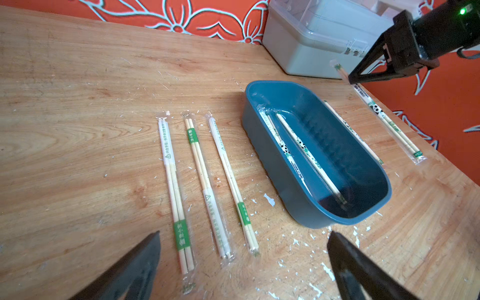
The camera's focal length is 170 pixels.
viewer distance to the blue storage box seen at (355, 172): 0.28 m
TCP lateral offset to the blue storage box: 0.19 m right
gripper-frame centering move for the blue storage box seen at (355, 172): 0.19 m right; 0.08 m down
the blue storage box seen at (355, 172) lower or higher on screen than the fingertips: higher
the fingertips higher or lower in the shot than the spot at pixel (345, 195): lower
